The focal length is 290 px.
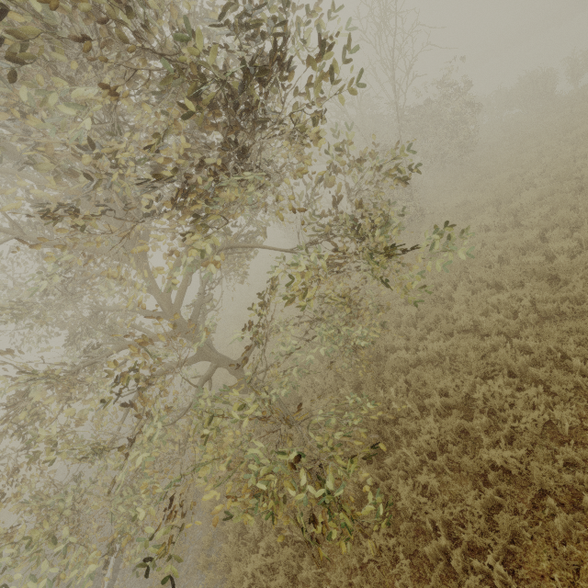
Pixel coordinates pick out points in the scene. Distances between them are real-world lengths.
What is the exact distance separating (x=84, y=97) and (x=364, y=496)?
787 cm

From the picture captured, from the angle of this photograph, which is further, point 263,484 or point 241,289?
point 241,289

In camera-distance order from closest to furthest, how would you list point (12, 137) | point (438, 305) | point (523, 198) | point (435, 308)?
point (12, 137) < point (435, 308) < point (438, 305) < point (523, 198)

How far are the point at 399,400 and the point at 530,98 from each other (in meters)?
22.1

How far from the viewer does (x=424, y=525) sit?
5.37 meters

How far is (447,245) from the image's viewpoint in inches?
173

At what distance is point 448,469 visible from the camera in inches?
228

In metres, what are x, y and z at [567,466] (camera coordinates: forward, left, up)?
(4.77, -4.44, -2.80)

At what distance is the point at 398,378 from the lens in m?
7.50

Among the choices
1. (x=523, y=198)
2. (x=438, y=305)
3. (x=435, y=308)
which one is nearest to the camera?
(x=435, y=308)

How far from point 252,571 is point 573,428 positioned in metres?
6.78

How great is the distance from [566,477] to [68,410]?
26.6ft

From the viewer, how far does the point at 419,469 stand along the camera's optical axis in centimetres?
602

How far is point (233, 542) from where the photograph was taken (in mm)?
6898

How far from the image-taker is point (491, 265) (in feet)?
30.4

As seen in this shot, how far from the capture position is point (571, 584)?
3.99 metres

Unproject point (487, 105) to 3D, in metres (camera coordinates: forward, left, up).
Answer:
(20.97, -13.79, 13.47)

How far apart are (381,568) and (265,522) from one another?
2.86 metres

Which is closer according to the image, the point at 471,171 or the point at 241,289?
the point at 471,171

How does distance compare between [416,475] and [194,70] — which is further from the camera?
[416,475]

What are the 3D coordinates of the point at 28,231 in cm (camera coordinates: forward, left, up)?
(707, 640, 151)
